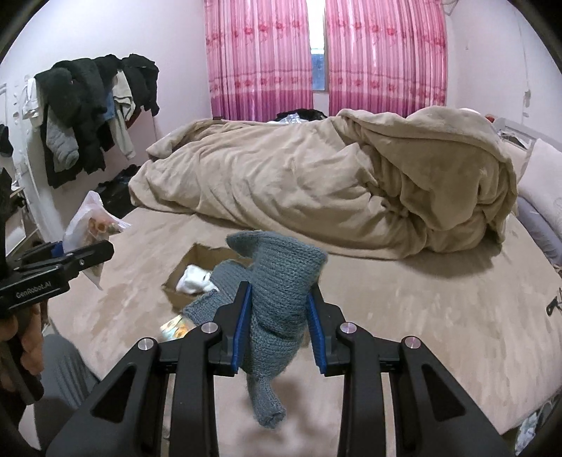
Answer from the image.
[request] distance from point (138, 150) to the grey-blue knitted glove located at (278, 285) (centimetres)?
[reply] 203.1 centimetres
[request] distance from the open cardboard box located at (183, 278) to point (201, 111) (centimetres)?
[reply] 279.6 centimetres
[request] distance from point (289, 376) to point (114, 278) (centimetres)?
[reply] 44.9 centimetres
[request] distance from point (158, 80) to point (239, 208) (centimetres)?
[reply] 214.9 centimetres
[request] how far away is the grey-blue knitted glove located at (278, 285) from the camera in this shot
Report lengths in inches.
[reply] 4.2 inches
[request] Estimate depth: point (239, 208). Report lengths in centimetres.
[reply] 53.9 centimetres
